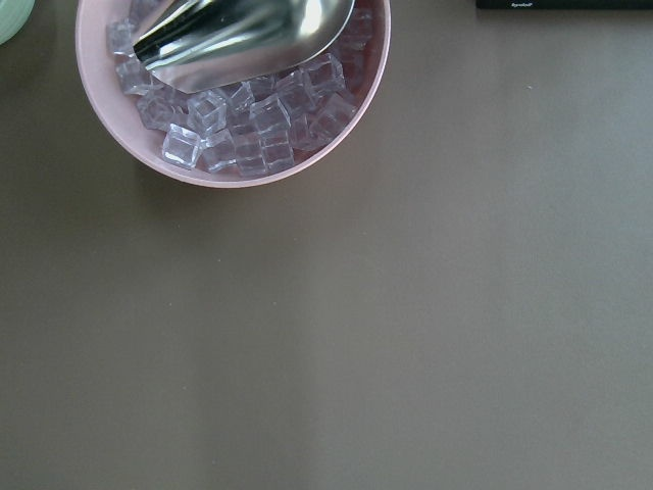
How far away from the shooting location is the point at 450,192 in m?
0.392

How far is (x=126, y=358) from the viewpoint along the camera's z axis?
0.399m

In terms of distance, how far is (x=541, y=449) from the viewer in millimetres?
385

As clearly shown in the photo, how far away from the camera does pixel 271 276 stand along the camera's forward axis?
0.396 metres

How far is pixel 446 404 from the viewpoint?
0.389 meters

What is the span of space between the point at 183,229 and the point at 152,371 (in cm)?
12.2

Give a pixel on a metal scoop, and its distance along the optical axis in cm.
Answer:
(246, 31), 30.6 cm

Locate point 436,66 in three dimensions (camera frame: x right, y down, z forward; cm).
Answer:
(9.1, -14.8, 39.5)

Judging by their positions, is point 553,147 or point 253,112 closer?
point 253,112

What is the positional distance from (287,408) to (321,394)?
0.103 ft

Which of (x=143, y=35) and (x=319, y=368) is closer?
(x=143, y=35)

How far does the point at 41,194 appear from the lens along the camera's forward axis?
0.405 m

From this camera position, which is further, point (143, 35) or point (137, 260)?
point (137, 260)

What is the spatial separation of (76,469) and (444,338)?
330mm

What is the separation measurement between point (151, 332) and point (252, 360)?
0.089m

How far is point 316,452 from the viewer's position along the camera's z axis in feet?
1.285

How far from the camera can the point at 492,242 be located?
0.390 metres

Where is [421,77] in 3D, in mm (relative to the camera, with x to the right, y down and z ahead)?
(79, -139, 395)
